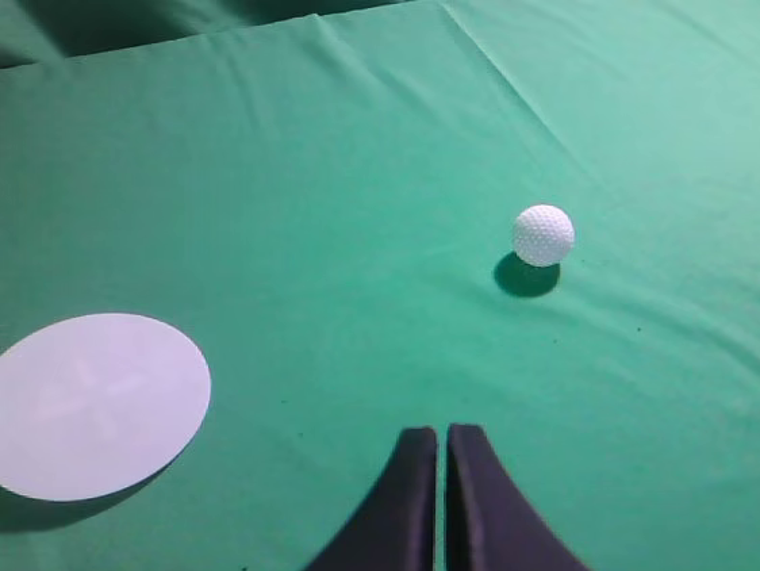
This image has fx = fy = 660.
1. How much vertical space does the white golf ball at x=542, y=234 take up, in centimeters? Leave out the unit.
4.1
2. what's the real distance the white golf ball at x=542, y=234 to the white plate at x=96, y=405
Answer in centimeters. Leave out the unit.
27.1
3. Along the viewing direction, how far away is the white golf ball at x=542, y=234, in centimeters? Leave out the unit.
41.0
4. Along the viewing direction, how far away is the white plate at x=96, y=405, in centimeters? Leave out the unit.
35.8
